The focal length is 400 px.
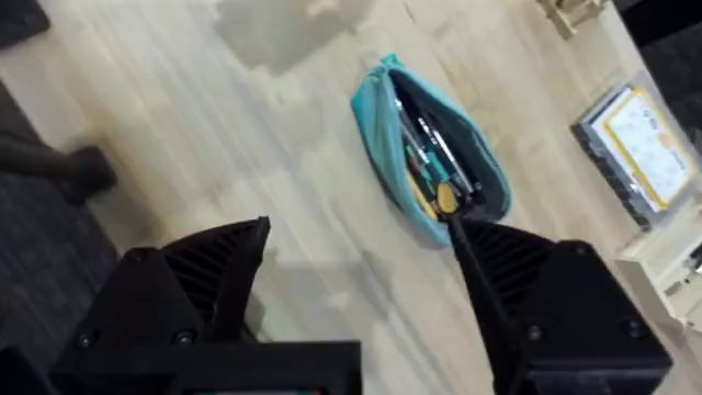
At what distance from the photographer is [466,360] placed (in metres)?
0.53

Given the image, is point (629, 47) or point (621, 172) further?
point (629, 47)

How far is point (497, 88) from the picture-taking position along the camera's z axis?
0.56 m

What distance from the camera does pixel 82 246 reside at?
1181 millimetres

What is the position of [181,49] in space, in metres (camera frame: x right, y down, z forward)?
(-0.199, -0.162, 0.458)

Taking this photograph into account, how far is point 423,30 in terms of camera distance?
53.5 cm

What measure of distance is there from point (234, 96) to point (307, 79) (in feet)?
0.30

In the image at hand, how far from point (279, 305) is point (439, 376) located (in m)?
0.23

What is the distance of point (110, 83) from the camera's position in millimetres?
438

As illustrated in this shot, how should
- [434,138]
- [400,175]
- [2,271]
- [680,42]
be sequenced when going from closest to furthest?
[400,175] → [434,138] → [2,271] → [680,42]

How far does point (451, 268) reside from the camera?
52.7 centimetres

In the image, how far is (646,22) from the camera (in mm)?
1385

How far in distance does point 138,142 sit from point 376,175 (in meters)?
0.28

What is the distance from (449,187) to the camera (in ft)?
1.64

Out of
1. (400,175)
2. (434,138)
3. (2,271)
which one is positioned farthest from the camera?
(2,271)

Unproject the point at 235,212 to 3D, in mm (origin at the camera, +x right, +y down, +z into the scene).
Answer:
(-139, 24, 464)

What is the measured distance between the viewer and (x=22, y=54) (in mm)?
419

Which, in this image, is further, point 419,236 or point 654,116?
point 654,116

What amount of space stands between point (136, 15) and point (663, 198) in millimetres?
726

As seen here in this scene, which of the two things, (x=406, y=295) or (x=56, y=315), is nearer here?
(x=406, y=295)

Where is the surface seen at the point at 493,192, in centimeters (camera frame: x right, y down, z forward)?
(16.3, 0.1, 47.7)

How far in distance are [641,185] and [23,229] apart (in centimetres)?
147.7

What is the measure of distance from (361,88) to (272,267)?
23.9 centimetres
